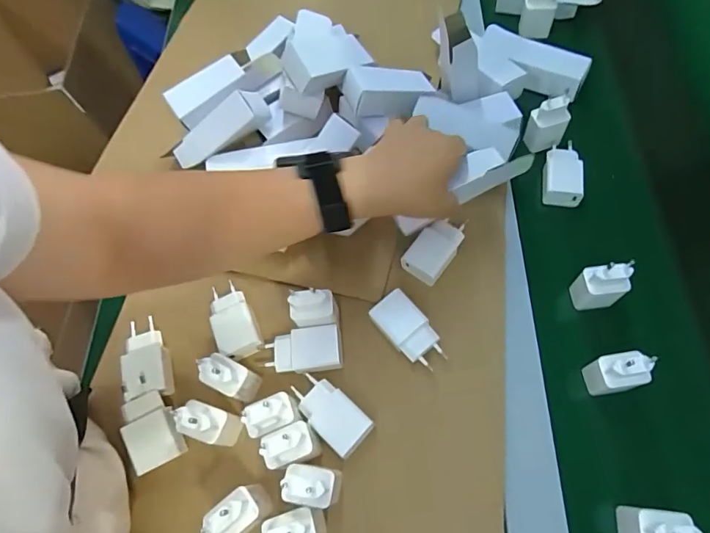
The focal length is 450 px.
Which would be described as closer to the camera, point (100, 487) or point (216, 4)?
point (100, 487)

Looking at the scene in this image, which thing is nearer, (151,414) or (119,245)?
(119,245)

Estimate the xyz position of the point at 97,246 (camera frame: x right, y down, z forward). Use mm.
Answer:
(-161, -13, 294)

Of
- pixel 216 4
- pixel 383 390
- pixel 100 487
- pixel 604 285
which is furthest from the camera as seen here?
pixel 216 4

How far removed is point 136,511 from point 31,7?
149.9 cm

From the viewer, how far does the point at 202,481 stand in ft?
1.345

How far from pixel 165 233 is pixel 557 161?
0.410m

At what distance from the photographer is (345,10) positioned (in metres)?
0.712

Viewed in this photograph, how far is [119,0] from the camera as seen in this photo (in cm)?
108.4

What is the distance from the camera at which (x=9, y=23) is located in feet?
4.569

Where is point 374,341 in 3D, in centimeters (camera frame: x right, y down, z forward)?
(2.1, 7.7, 45.8)

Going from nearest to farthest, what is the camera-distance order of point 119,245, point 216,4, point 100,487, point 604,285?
1. point 119,245
2. point 100,487
3. point 604,285
4. point 216,4

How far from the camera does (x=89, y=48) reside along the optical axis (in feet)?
4.090

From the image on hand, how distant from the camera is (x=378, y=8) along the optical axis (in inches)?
27.58

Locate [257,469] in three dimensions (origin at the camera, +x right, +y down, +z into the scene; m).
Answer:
(-0.087, 0.181, 0.407)

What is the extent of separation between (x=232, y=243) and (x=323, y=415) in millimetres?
171

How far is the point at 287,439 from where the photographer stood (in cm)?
34.7

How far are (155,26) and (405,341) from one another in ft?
3.427

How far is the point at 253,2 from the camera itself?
28.90 inches

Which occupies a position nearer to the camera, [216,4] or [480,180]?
[480,180]

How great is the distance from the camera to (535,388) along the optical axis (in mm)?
436

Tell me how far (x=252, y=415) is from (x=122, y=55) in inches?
47.40

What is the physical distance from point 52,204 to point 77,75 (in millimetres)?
1306
